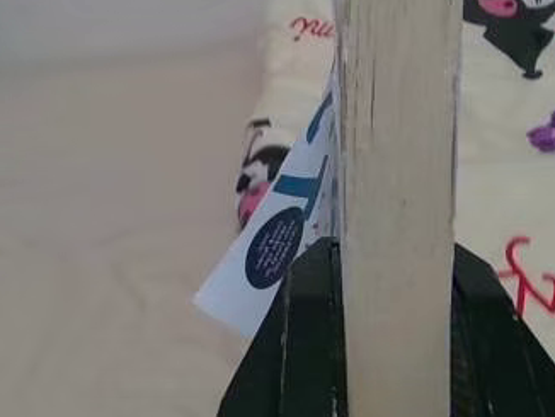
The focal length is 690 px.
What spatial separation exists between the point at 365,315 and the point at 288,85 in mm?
587

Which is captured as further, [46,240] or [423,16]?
[46,240]

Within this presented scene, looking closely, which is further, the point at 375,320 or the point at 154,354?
the point at 154,354

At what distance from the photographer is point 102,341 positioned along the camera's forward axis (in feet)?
1.586

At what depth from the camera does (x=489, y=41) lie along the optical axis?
0.674 meters

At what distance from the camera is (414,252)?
7.0 centimetres

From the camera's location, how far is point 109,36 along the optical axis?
0.888 metres

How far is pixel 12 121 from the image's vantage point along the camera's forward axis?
0.803 meters

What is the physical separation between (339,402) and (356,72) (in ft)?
0.110

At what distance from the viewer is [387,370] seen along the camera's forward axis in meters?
0.070

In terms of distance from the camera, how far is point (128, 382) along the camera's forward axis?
1.478ft

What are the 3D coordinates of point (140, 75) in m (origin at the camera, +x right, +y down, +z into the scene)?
(-0.169, -0.165, 0.851)

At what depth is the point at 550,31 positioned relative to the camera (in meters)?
0.673

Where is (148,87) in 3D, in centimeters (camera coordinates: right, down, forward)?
(-15.3, -14.6, 82.4)

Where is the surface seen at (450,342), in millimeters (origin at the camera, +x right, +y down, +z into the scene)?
(18, 14, 71)

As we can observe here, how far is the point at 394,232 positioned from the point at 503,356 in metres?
0.018

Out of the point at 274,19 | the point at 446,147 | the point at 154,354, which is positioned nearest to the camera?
the point at 446,147

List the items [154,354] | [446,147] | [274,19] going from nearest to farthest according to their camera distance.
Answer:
[446,147] < [154,354] < [274,19]

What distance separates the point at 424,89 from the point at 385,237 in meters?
0.016

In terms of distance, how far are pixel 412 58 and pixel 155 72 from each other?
818 mm

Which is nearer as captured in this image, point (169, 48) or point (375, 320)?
point (375, 320)

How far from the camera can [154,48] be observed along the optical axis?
2.933 feet
